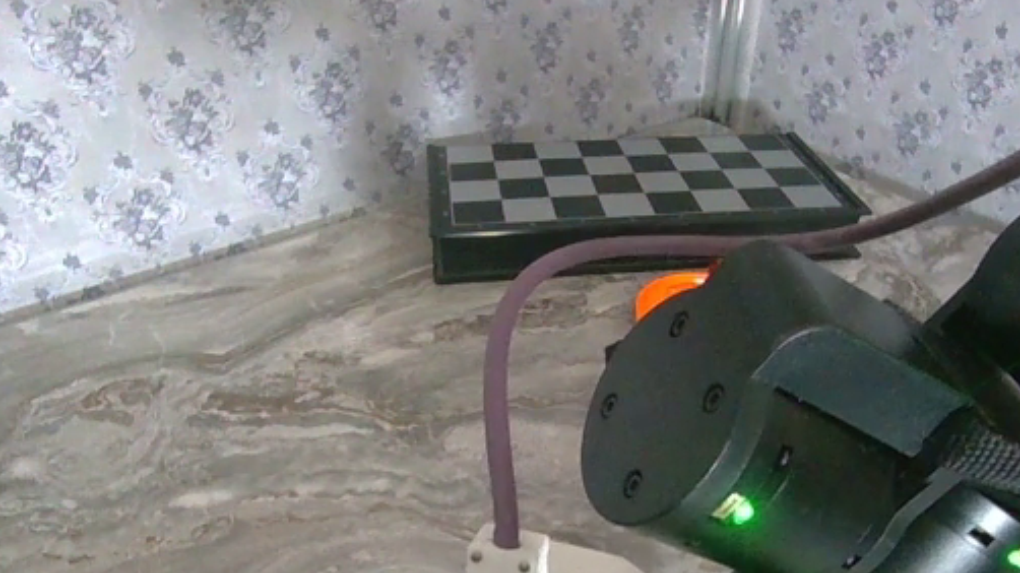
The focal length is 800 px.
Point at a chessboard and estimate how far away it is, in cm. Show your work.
Pixel: (508, 200)
Endpoints: (430, 213), (859, 198)
Size in the image = √((859 - 430)² + (213 - 198)²) = 429 px
Physical size ≈ 35.3 cm
Depth = focal length × physical size / size in the image = 800 × 35.3 / 429 = 65.8 cm
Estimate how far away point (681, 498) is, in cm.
16.0
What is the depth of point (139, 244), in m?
0.63
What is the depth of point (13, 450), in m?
0.46
